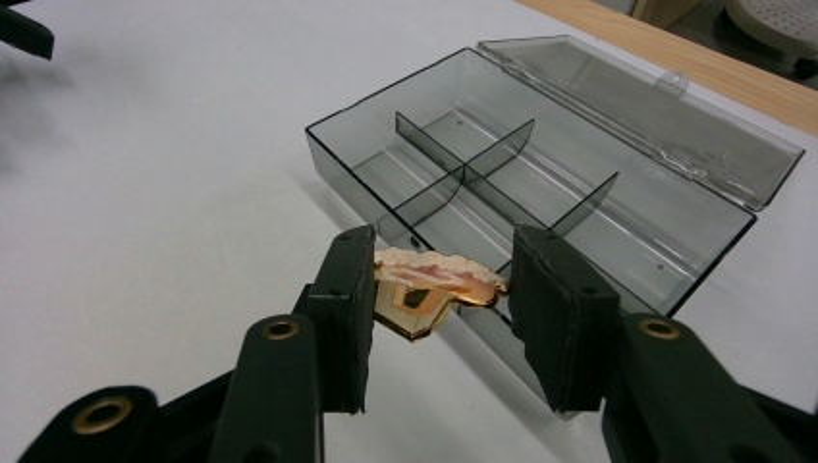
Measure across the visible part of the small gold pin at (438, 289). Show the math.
True span: about 1.7 cm
Edges: (435, 327), (442, 256)
Span in pixels = sqrt((442 - 435)^2 + (327 - 256)^2) = 71 px
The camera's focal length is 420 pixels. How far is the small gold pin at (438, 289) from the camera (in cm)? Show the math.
Depth = focal length * true span / span in pixels = 420 * 1.7 / 71 = 10.1 cm
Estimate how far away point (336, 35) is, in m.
0.362
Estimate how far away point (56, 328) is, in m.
0.205
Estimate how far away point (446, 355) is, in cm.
19.6
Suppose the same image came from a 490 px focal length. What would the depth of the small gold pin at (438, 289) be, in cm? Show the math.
Depth = focal length * true span / span in pixels = 490 * 1.7 / 71 = 11.7 cm
